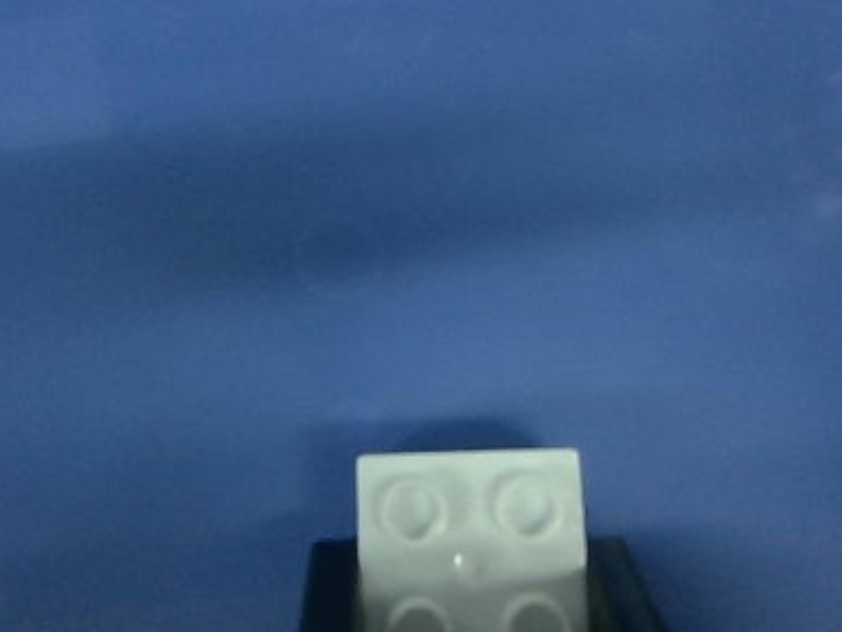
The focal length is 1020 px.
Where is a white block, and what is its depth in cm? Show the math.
Pixel: (474, 549)
Opposite edges: (361, 575), (585, 567)
Size in the image = √((585 − 361)² + (575 − 567)²) = 224 px
True size ≈ 3.1 cm
Distance = focal length × true size ÷ size in the image = 1020 × 3.1 ÷ 224 = 14.1 cm
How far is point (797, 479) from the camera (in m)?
0.165
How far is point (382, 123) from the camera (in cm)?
19.0
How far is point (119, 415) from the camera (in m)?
0.172
